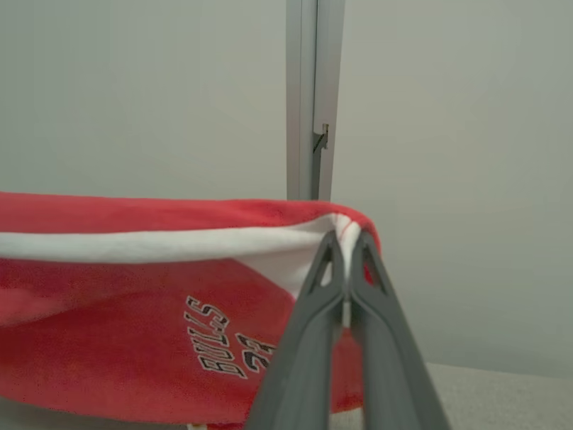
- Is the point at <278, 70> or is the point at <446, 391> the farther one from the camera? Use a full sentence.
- In this photo, of the point at <278, 70> and the point at <446, 391>, the more distant one is the point at <278, 70>.
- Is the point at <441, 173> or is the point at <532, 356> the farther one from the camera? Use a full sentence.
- In this photo, of the point at <441, 173> and the point at <532, 356>, the more distant one is the point at <532, 356>.
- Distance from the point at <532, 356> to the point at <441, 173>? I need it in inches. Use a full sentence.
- distance from the point at <441, 173> to the point at <532, 356> is roughly 14.3in
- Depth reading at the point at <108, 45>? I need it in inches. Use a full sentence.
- The distance between the camera and the point at <108, 45> comes out to 19.7in.
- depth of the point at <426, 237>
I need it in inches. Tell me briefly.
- Measured from the camera, the point at <426, 237> is 18.9in away.
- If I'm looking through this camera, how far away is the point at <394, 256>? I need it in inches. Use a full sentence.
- Looking through the camera, the point at <394, 256> is about 20.0in away.
